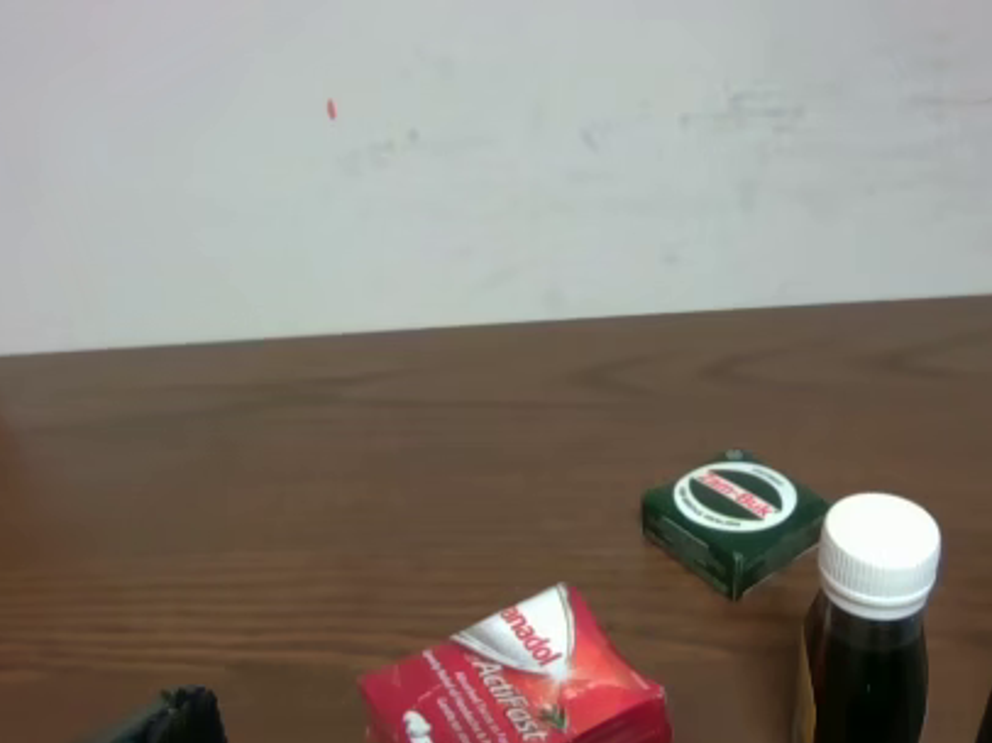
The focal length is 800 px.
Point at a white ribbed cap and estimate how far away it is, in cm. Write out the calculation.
Pixel: (878, 534)
Edges: (879, 494), (879, 619)
Size in the image = 619 − 494 = 125 px
Actual size ≈ 3.4 cm
Distance from the camera = focal length × actual size / size in the image = 800 × 3.4 / 125 = 21.8 cm
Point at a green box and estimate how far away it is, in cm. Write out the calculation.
Pixel: (731, 516)
Edges: (681, 477), (790, 560)
Size in the image = √((790 − 681)² + (560 − 477)²) = 137 px
Actual size ≈ 6.4 cm
Distance from the camera = focal length × actual size / size in the image = 800 × 6.4 / 137 = 37.4 cm
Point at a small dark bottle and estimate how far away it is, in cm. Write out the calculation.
Pixel: (861, 692)
Edges: (800, 663), (927, 675)
Size in the image = √((927 − 800)² + (675 − 663)²) = 128 px
Actual size ≈ 3.4 cm
Distance from the camera = focal length × actual size / size in the image = 800 × 3.4 / 128 = 21.2 cm
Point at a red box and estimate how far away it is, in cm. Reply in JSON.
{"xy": [514, 712], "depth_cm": 26.3}
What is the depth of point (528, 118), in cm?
55.6
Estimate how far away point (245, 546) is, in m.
0.41
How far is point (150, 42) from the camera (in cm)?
54.7
